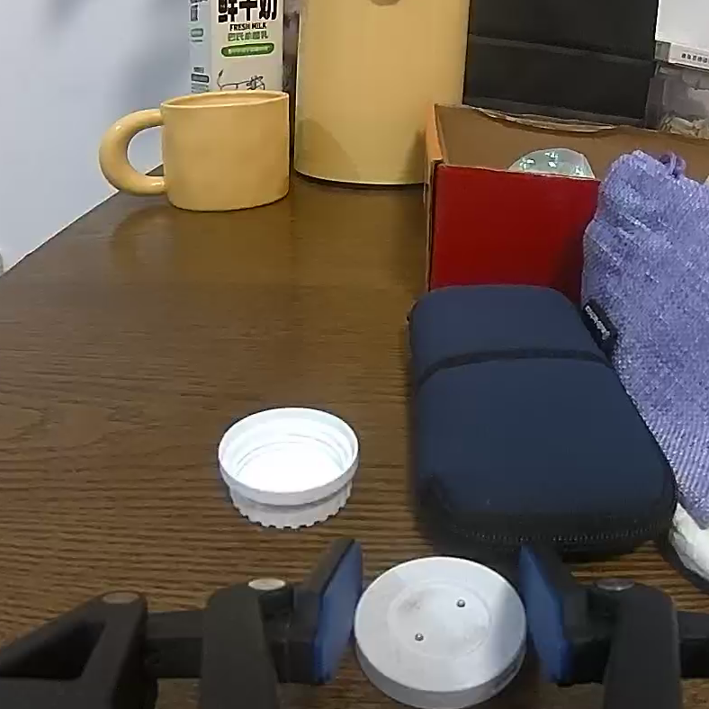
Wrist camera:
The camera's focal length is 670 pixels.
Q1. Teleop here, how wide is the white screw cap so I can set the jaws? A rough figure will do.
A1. 4 centimeters

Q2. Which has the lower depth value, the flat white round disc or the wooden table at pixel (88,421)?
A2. The flat white round disc

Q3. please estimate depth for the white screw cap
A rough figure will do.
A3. 19 centimeters

